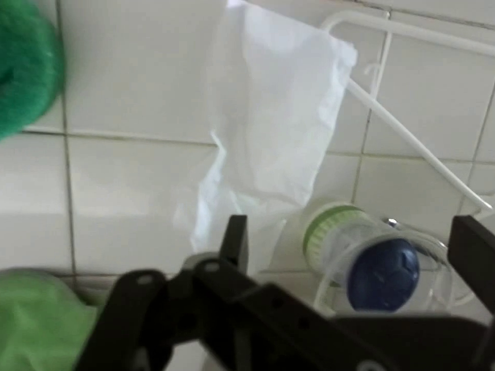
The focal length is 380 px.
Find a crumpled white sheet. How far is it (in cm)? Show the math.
Position in the image: (283, 114)
Endpoints: (209, 123), (322, 160)
Span in pixels = √((322 − 209)² + (160 − 123)²) = 119 px
Real span ≈ 8.4 cm
Distance = focal length × real span / span in pixels = 380 × 8.4 / 119 = 26.8 cm
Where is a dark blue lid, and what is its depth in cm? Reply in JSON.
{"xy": [383, 275], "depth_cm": 23.8}
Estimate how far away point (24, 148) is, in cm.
25.7
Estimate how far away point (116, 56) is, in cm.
25.0
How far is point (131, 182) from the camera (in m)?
0.28
